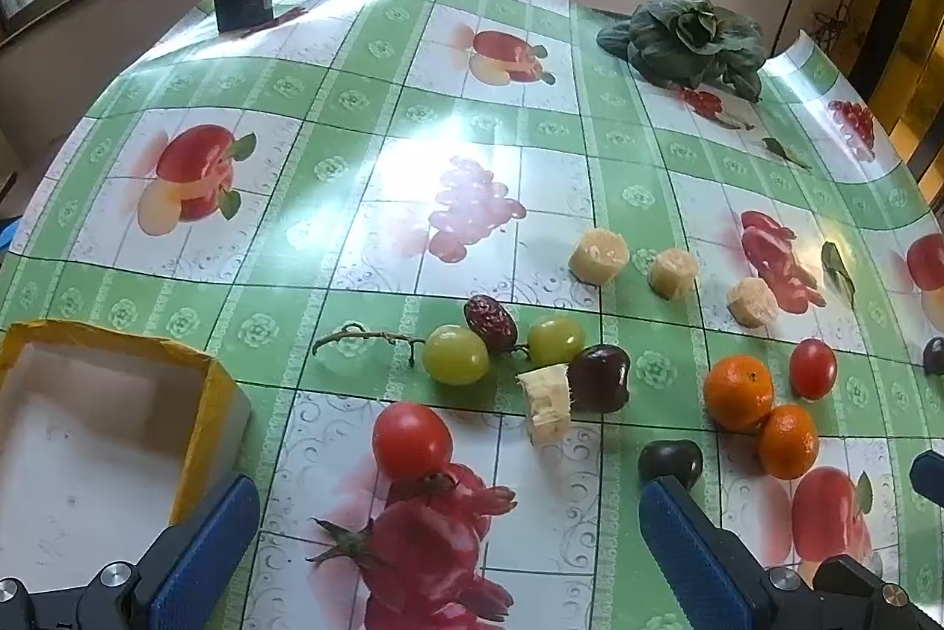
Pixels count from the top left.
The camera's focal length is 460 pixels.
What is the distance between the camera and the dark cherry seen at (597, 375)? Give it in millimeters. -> around 187 mm
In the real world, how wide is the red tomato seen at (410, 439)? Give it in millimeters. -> around 31 mm
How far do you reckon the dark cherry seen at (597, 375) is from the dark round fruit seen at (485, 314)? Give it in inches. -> around 2.2 in
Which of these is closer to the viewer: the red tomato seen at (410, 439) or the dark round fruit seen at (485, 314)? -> the red tomato
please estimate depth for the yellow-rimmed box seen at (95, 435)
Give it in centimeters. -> around 19.2 cm
